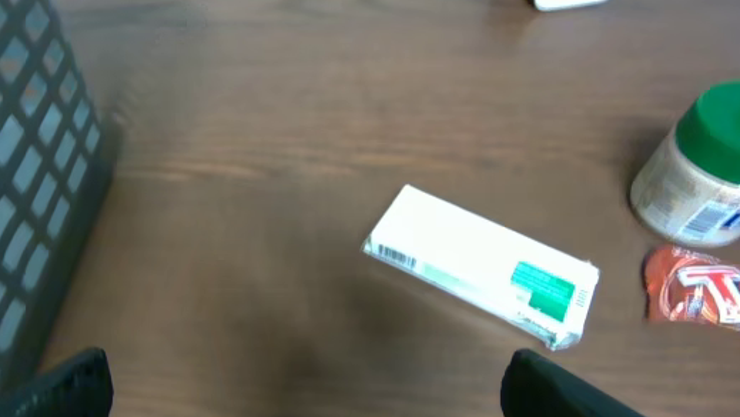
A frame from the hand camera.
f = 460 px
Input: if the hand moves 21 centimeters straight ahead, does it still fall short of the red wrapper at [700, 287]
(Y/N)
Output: N
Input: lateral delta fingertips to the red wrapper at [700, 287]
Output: 23.1 centimeters to the right
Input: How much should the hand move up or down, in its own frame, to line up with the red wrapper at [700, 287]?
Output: 8.5 centimeters down
